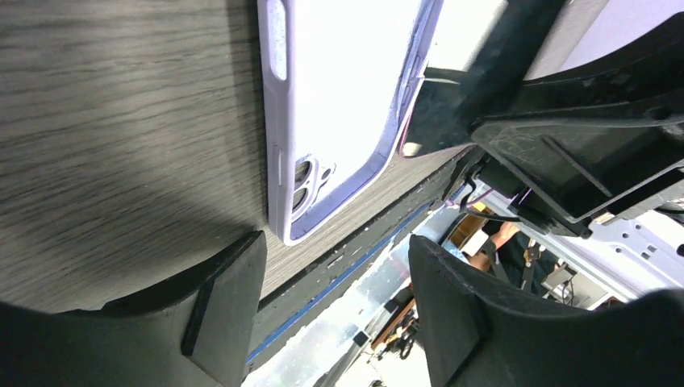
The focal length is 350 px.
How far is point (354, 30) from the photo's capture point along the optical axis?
0.11 metres

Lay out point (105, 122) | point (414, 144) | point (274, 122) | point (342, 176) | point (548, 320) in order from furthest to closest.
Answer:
1. point (414, 144)
2. point (342, 176)
3. point (274, 122)
4. point (105, 122)
5. point (548, 320)

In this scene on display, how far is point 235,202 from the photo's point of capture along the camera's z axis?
0.12 metres

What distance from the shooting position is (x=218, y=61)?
0.270ft

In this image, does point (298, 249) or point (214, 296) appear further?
point (298, 249)

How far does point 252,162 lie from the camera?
117 millimetres

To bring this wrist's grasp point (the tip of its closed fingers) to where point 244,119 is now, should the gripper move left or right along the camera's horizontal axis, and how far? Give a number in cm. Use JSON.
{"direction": "left", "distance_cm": 2.5}

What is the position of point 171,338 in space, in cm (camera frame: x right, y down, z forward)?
(-3.3, 2.8, 6.7)

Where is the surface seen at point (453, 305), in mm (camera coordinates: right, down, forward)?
(28, 28, 87)

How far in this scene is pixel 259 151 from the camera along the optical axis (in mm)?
116

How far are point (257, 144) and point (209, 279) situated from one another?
0.148ft

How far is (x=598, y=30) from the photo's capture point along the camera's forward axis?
22.69 inches

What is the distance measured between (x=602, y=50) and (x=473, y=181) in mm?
378

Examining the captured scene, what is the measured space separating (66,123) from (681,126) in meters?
0.23

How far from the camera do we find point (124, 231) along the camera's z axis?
0.308 ft

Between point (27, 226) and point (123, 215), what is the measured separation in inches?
0.77

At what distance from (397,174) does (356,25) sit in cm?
15.4

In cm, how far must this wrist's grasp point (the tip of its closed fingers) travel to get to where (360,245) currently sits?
15.4

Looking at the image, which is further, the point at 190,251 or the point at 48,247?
the point at 190,251

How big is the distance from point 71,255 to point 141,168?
0.092 feet

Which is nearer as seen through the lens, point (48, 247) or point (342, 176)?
point (48, 247)

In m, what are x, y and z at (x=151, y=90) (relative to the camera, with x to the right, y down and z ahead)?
(-0.041, -0.022, 0.074)

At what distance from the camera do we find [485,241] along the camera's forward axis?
149.9 centimetres

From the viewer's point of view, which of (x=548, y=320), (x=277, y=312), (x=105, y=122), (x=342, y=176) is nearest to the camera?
(x=548, y=320)

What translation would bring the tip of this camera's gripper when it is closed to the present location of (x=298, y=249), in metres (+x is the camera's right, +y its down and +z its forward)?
(-0.022, 0.013, 0.049)

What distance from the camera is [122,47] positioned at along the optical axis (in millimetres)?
65

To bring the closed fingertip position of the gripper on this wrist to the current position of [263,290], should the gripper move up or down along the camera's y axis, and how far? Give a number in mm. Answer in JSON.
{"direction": "down", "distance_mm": 37}
